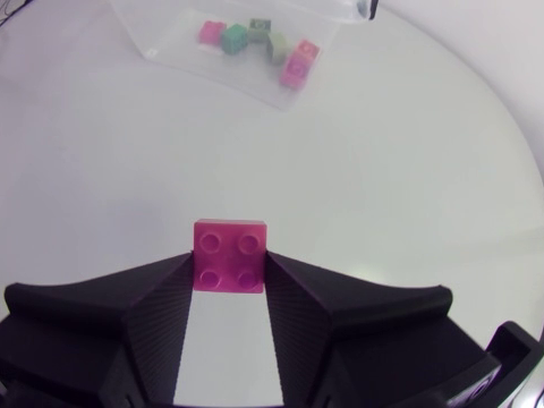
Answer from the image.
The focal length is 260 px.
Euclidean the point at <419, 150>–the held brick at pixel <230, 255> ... 12.5 in
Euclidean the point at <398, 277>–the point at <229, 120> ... 10.5 in
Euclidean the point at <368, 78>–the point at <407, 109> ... 2.8 in
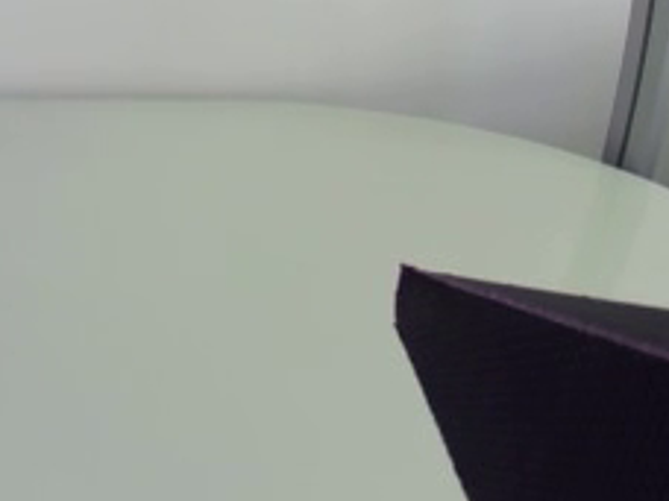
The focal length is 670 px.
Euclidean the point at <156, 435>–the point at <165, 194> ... 10.7 in
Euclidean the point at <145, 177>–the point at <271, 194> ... 4.5 in
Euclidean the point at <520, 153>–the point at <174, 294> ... 17.6 in
